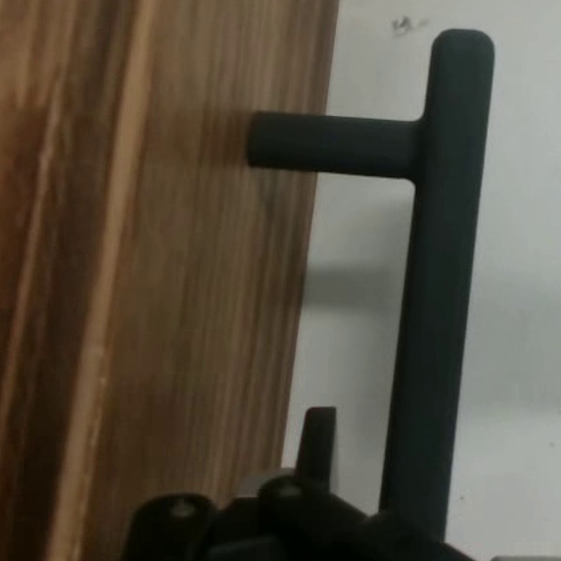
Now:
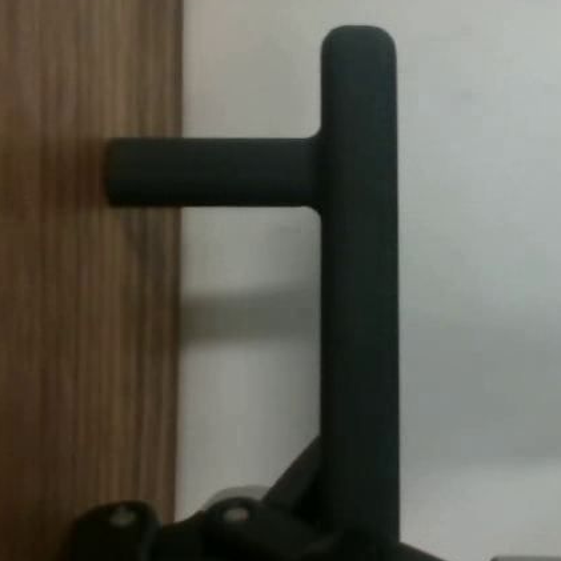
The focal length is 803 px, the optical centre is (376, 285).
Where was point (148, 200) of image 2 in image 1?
moved
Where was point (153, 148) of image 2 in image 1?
moved
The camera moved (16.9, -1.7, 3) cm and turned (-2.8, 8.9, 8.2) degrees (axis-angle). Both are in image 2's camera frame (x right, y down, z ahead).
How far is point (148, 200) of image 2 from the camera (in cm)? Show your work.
Same point in image 1: it moved, so can't triangulate
Depth: about 14.6 cm
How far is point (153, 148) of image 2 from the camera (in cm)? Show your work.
Same point in image 1: it moved, so can't triangulate
Depth: about 14.5 cm
